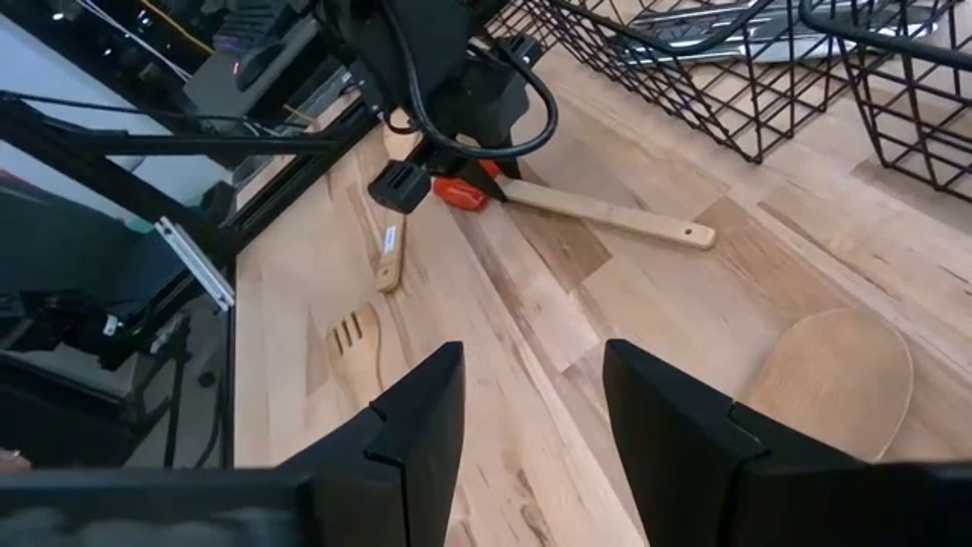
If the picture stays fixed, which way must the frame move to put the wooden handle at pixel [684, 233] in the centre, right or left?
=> right
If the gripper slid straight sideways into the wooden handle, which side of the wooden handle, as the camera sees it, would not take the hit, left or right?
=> right
